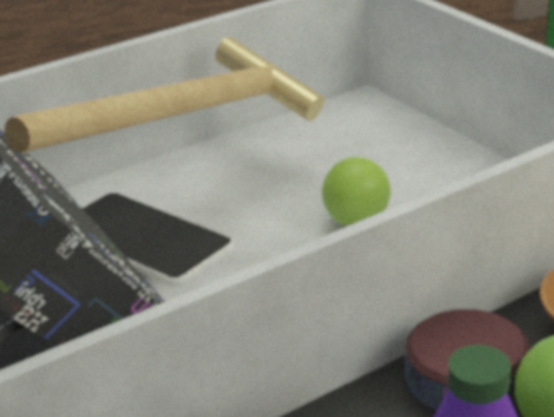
What distance is the phone at (x=158, y=238) from the camera at?
(a) 34.5 inches
(b) 17.3 inches
Answer: (a) 34.5 inches
Say the depth of the hammer at (x=166, y=101).
(a) 143.6 inches
(b) 53.1 inches
(c) 32.3 inches
(d) 87.3 inches
Answer: (c) 32.3 inches
Guess how far the spot at (x=362, y=64) is from the lens.
(a) 11.5 inches
(b) 22.5 inches
(c) 86.0 inches
(d) 44.0 inches
Answer: (d) 44.0 inches
I need the actual distance from the hammer at (x=166, y=101) to the phone at (x=158, y=238), not the on-screen one.
(a) 1.3 inches
(b) 2.5 inches
(c) 4.9 inches
Answer: (c) 4.9 inches
Estimate the distance from the camera to the spot at (x=419, y=255).
(a) 27.5 inches
(b) 13.1 inches
Answer: (a) 27.5 inches
I'm wondering how far the spot at (x=151, y=357) is from the spot at (x=462, y=169).
(a) 3.8 inches
(b) 8.2 inches
(c) 17.6 inches
Answer: (c) 17.6 inches
What is the Euclidean distance between the spot at (x=362, y=64) and the spot at (x=240, y=86)?
(a) 10.1 inches
(b) 4.9 inches
Answer: (a) 10.1 inches
